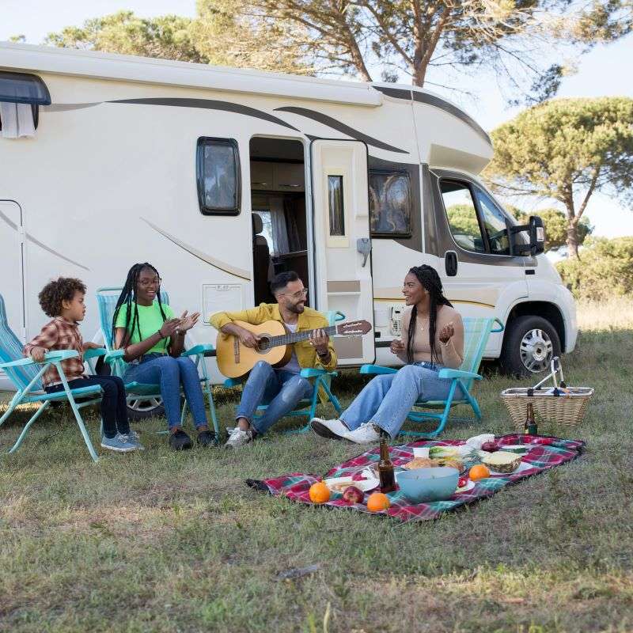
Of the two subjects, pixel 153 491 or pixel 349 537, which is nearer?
pixel 349 537

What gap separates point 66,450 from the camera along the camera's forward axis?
186 inches

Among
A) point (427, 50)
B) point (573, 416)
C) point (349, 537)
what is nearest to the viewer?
point (349, 537)

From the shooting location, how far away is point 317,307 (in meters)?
6.34

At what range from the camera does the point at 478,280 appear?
7078 millimetres

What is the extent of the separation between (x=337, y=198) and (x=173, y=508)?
352 cm

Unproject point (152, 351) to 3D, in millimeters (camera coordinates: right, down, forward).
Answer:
(-1007, 216, 5266)

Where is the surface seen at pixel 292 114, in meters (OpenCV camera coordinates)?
(-0.18, -1.49, 6.33)

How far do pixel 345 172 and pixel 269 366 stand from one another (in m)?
2.08

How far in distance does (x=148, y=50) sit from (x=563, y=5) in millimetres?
7607

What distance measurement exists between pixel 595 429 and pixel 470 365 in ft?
3.27

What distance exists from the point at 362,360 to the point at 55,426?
2.24 metres

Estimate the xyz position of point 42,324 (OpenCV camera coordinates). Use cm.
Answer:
(-176, 5, 550)

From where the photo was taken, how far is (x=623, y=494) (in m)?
3.33

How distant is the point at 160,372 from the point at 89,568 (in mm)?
2260

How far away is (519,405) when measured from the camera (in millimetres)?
4770

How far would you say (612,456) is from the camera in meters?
3.94

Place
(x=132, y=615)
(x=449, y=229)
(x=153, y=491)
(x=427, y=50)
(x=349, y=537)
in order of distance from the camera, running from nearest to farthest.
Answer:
(x=132, y=615)
(x=349, y=537)
(x=153, y=491)
(x=449, y=229)
(x=427, y=50)

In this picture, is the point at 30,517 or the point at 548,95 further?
the point at 548,95

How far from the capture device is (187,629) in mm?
2281

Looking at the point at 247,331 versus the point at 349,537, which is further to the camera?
the point at 247,331

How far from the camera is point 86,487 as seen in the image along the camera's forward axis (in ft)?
12.6

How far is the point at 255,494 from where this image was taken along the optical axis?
3.65 m
